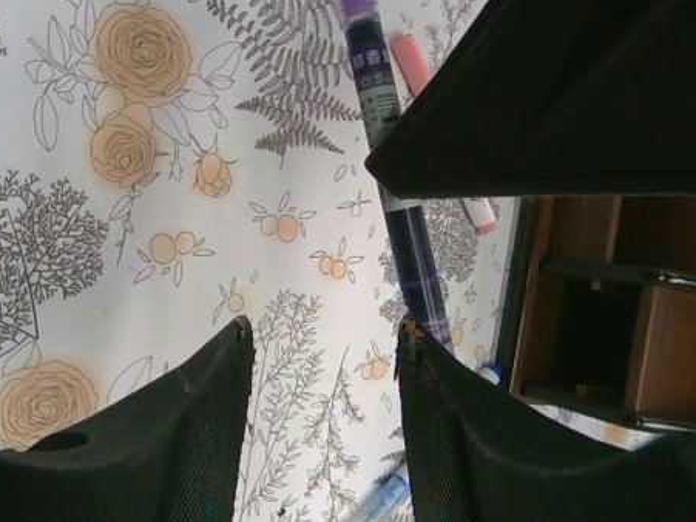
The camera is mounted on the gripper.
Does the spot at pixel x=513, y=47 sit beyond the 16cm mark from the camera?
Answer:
no
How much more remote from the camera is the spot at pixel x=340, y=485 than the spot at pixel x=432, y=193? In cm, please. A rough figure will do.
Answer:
18
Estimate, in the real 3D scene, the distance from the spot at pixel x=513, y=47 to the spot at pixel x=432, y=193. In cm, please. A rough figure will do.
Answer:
3
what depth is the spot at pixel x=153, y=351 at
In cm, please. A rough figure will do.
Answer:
25
